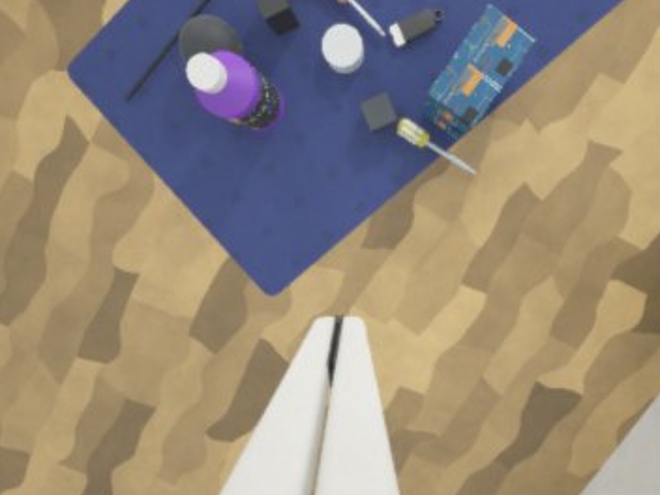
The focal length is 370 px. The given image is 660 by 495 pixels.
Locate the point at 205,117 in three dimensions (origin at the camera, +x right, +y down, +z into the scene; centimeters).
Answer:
(-15.1, -16.4, 49.8)

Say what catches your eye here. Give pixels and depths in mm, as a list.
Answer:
- box (477, 72): 338 mm
- cylinder (344, 47): 429 mm
- plug (413, 27): 422 mm
- ball (207, 38): 416 mm
- screwdriver (422, 139): 432 mm
- block (379, 113): 423 mm

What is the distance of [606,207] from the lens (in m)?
0.42

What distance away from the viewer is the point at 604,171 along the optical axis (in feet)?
1.35

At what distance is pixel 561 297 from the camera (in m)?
0.45

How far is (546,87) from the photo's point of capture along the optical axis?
412 mm

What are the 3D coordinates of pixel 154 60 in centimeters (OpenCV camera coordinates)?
(-20.8, -22.9, 49.3)

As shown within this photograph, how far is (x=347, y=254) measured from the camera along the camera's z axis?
1.608ft

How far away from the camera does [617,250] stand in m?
0.42

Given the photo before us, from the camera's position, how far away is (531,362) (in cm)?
46.5

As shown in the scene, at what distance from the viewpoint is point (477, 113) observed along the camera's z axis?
34.4 centimetres
